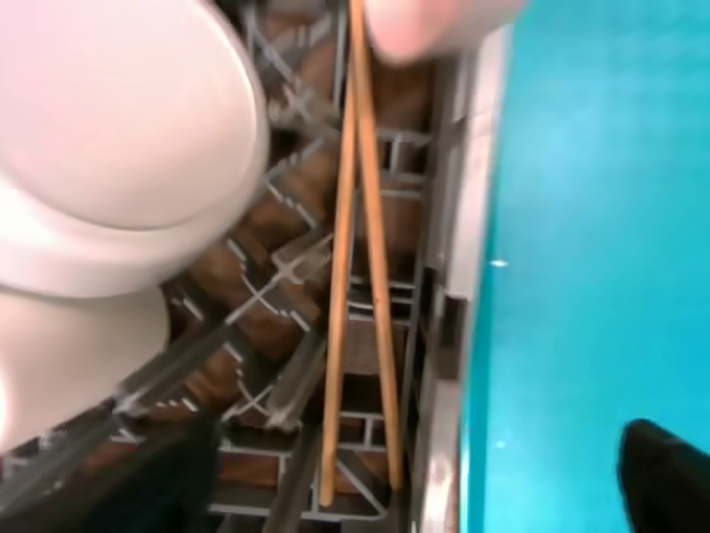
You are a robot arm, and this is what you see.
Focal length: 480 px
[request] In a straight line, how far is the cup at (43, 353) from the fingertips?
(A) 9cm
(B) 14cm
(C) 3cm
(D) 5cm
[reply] (B)
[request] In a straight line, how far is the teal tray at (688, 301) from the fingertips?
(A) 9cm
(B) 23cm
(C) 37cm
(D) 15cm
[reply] (B)
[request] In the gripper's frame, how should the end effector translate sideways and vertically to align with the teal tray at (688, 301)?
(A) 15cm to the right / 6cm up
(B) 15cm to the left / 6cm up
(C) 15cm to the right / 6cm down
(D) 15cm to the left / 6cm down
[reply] (C)
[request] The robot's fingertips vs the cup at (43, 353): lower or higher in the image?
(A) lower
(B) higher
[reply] (A)
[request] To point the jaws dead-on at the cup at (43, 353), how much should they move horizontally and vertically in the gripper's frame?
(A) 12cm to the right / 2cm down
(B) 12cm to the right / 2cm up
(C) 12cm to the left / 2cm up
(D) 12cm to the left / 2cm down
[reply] (D)
